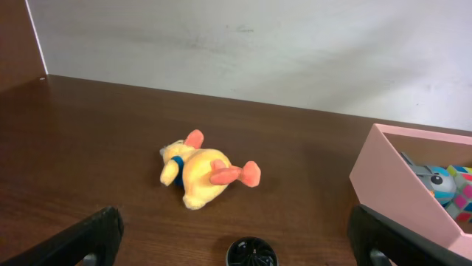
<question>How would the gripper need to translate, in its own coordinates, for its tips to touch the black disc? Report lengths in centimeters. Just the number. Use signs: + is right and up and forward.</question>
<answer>(1.6, -14.2, 9.4)</answer>
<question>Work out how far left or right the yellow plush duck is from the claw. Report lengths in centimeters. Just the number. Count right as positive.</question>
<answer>-4.6</answer>
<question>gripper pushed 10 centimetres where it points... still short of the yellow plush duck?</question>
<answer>yes</answer>
